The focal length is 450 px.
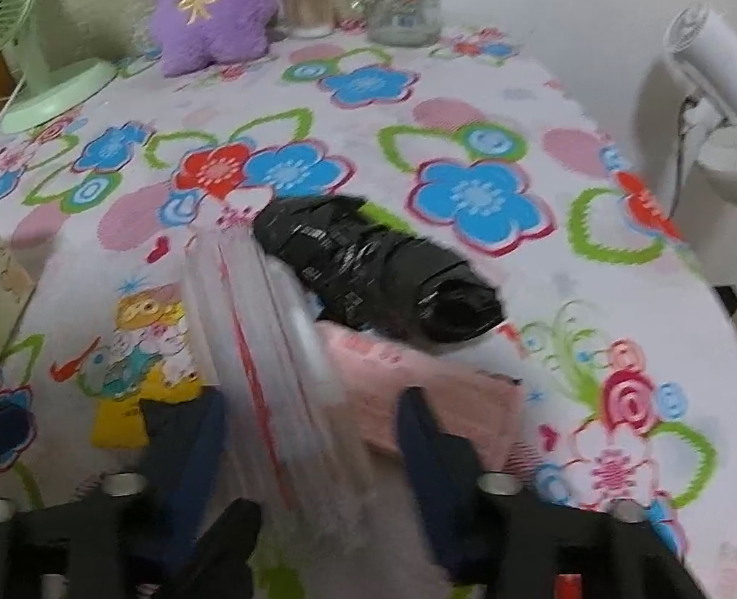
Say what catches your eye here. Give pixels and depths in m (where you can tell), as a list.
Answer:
- pink pack [473,408]: 0.152 m
- clear plastic roll [270,368]

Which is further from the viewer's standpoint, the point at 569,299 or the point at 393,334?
the point at 569,299

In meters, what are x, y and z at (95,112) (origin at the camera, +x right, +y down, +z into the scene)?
(-0.278, -0.195, 0.371)

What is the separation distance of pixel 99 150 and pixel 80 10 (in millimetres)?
348

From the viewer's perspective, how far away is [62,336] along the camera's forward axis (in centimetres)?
18.6

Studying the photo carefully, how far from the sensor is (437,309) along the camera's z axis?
0.483 ft

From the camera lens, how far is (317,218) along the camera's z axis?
0.599 ft

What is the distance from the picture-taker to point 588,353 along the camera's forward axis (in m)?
0.173

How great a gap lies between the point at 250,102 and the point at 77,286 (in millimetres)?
215

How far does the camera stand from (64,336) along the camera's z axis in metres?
0.186

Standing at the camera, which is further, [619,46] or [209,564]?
[619,46]

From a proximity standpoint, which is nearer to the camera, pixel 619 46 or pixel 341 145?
pixel 341 145

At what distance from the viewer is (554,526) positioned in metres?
0.069

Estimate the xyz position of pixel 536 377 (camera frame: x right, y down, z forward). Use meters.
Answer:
(0.067, 0.031, 0.167)

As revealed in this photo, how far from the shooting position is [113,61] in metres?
0.496

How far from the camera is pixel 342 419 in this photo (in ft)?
0.435

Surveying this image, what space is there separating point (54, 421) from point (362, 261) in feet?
0.495

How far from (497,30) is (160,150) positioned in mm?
413
